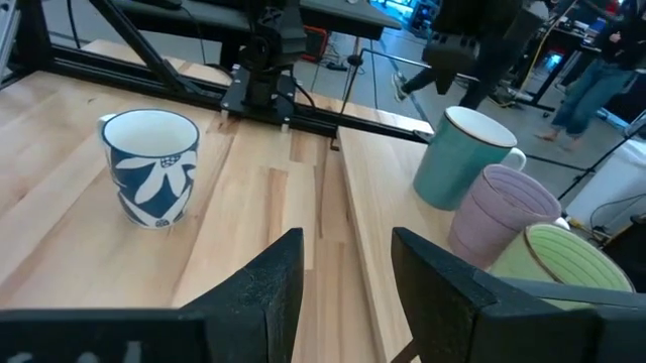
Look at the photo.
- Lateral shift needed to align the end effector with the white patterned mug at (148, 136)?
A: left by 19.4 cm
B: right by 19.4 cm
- A
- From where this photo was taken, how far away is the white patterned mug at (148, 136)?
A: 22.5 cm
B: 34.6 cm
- B
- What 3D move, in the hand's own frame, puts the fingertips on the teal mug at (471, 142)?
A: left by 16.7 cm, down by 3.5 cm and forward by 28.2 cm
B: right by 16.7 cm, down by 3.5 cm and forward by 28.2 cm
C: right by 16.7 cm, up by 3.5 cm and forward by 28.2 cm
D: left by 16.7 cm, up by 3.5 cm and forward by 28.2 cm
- B
